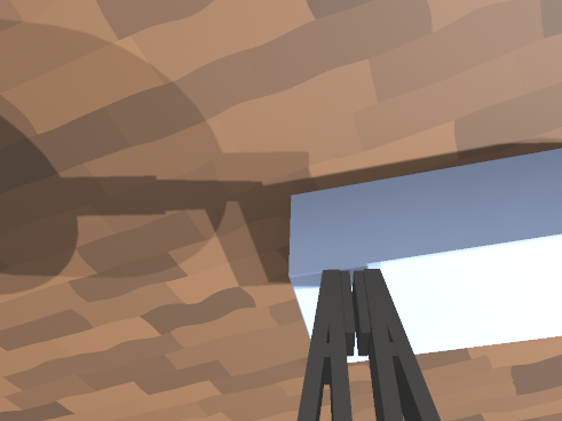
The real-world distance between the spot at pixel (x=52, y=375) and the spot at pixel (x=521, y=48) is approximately 22 centimetres.
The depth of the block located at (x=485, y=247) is 11 centimetres.
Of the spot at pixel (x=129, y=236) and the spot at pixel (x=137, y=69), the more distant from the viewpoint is the spot at pixel (x=129, y=236).
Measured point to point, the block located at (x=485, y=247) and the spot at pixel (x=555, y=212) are 2 centimetres apart.
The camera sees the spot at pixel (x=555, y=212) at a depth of 12 centimetres.
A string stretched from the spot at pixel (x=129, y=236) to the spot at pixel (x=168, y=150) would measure 4 centimetres.
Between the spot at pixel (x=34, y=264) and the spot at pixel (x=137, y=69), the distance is 9 centimetres.
